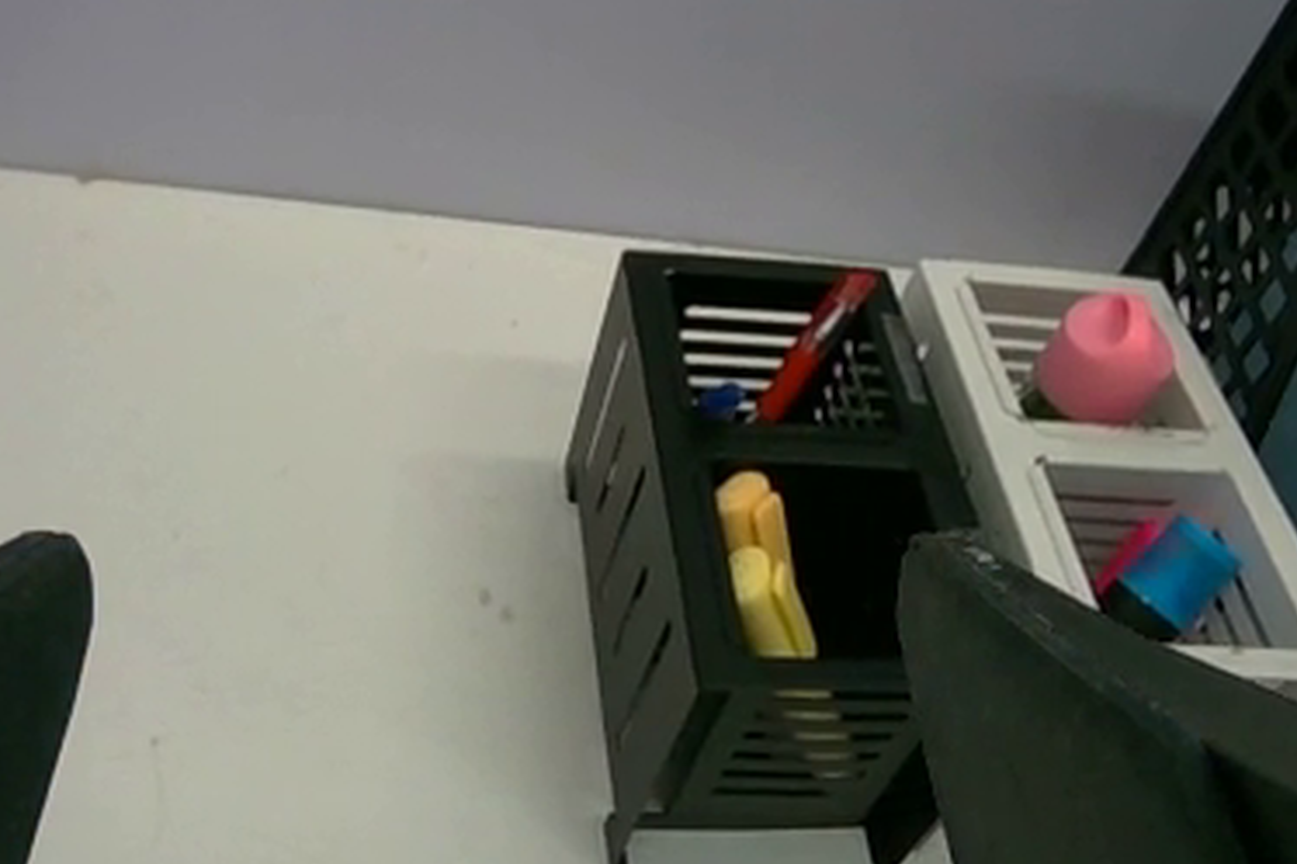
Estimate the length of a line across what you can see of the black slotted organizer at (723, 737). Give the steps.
Real size ≈ 20.5 cm
Opposite edges: (766, 263), (774, 829)
Size in the image = √((774 − 766)² + (829 − 263)²) = 566 px
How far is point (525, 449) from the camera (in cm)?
60.1
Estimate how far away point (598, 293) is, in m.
0.677
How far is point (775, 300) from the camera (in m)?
0.514
